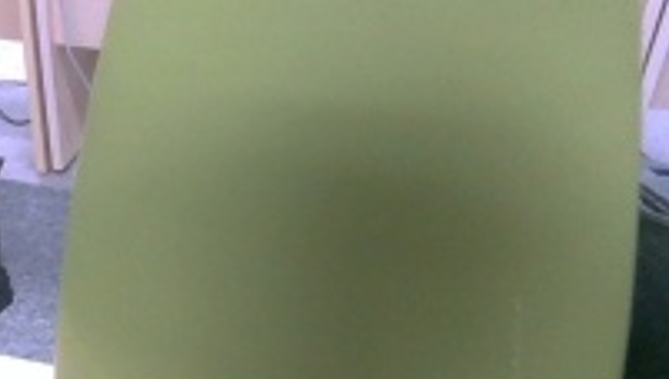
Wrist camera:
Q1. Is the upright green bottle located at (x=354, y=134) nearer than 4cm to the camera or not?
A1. no

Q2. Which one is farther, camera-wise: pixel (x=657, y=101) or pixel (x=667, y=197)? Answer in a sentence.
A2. Between pixel (x=657, y=101) and pixel (x=667, y=197), the one lying at greater depth is pixel (x=657, y=101).

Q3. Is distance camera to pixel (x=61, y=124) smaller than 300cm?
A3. yes

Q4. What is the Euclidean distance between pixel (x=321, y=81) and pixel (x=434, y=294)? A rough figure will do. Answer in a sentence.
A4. In the real scene, pixel (x=321, y=81) and pixel (x=434, y=294) are separated by 2cm, point to point.

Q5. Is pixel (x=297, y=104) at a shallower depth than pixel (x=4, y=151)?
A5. yes

